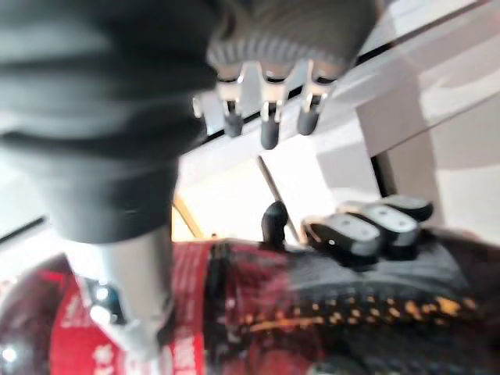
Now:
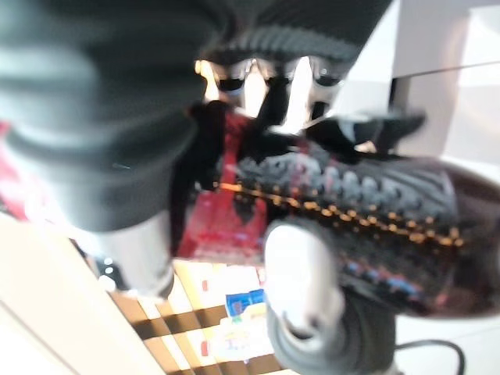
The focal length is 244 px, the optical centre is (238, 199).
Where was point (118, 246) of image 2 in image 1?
on the gripper
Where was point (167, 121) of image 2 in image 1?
on the gripper
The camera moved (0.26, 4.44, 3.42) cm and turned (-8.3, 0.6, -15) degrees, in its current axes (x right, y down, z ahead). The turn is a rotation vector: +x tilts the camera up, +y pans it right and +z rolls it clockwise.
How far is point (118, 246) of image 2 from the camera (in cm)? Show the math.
Same point in image 1: it moves with the camera, so can't triangulate
Depth by eye ≈ 7.3 cm
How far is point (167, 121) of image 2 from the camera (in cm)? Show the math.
Same point in image 1: it moves with the camera, so can't triangulate
Depth by eye ≈ 5.6 cm
